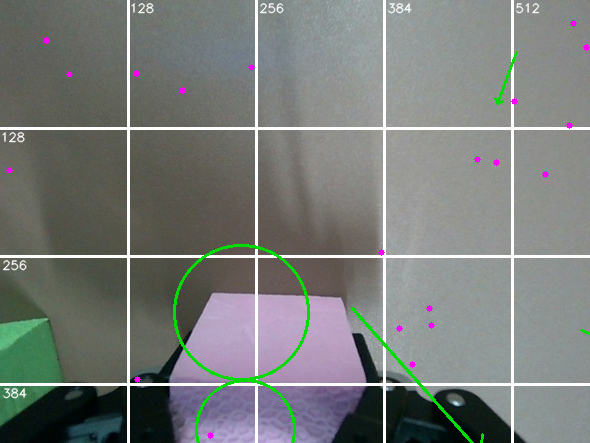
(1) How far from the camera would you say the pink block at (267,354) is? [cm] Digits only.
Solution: 12.3
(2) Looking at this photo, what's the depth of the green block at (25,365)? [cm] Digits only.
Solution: 15.1
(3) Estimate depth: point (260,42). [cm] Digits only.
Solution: 14.5
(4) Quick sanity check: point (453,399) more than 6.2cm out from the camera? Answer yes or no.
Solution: yes
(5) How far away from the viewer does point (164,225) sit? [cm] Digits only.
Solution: 15.8
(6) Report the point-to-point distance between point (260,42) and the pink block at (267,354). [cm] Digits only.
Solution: 12.1
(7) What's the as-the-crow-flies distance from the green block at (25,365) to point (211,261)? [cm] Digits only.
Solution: 8.9
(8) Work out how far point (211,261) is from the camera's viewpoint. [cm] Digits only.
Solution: 16.1
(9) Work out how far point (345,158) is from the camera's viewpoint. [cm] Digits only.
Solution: 15.4
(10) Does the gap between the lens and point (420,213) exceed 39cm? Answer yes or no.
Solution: no
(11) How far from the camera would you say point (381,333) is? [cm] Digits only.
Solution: 16.9
